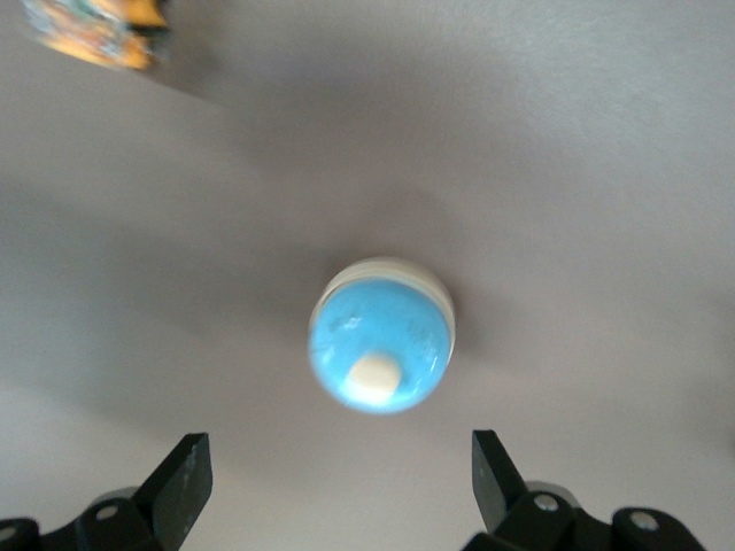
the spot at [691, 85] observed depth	15 centimeters
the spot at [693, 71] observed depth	15 centimeters
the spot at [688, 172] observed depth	16 centimeters
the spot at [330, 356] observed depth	18 centimeters
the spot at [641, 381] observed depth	20 centimeters
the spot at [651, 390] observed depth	20 centimeters
